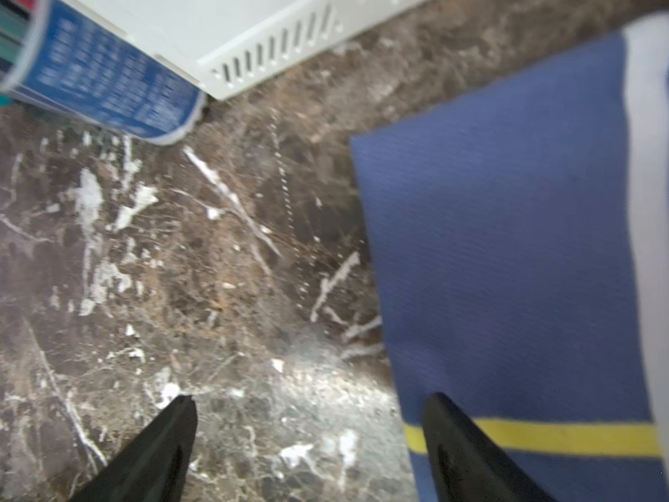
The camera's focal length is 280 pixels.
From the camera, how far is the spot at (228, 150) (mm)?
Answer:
Around 148 mm.
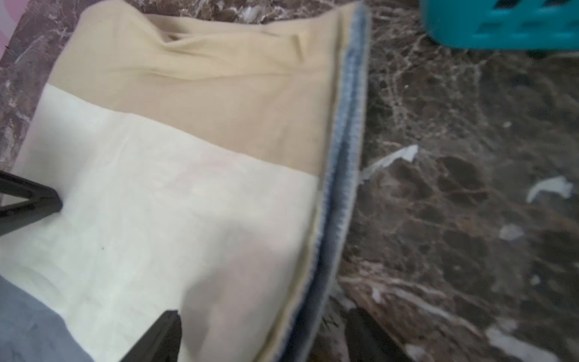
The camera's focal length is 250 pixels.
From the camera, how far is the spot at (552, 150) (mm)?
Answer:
Around 101 mm.
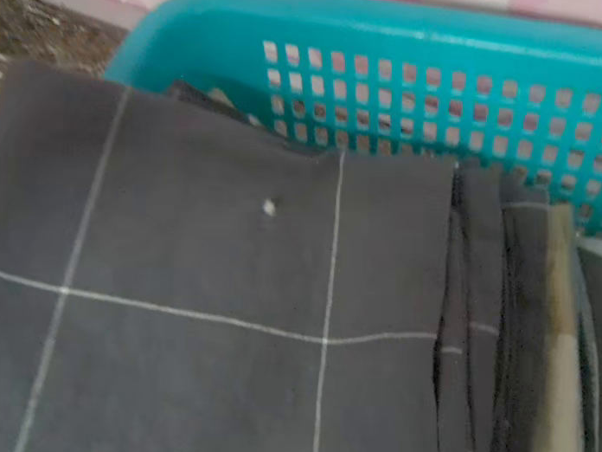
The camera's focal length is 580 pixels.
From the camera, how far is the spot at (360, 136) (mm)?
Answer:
Around 278 mm.
